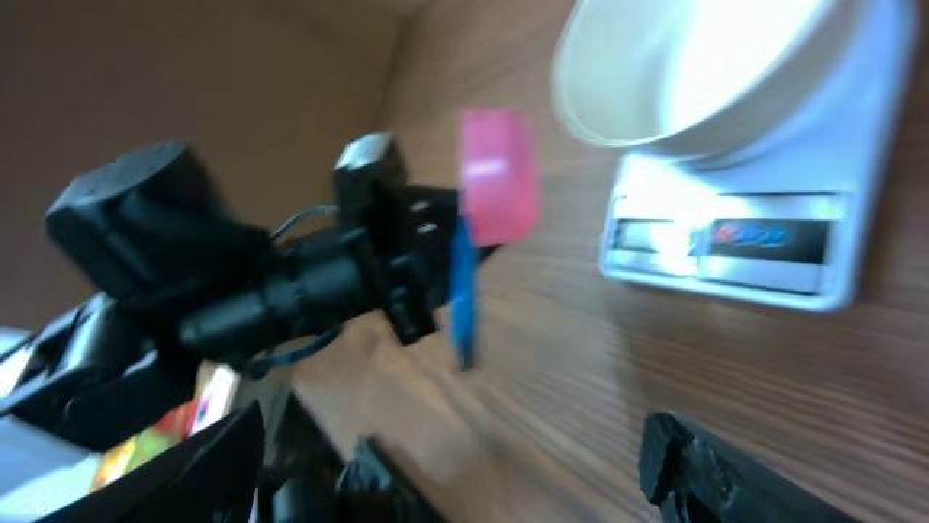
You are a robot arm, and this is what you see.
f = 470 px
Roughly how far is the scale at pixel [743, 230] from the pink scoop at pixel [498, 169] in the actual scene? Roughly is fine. roughly 6 inches
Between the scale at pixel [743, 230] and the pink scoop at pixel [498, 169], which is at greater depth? The scale, it's more distant.
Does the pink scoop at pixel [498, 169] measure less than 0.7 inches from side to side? no
